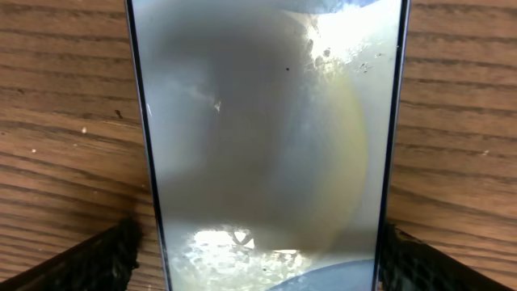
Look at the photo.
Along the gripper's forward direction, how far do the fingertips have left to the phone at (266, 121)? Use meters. About 0.008 m.
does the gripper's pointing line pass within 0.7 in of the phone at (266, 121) No.
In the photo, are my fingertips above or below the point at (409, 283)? Above.
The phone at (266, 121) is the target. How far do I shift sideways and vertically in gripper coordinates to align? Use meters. Right 0.003 m and up 0.042 m.
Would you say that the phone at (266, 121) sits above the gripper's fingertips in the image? Yes.
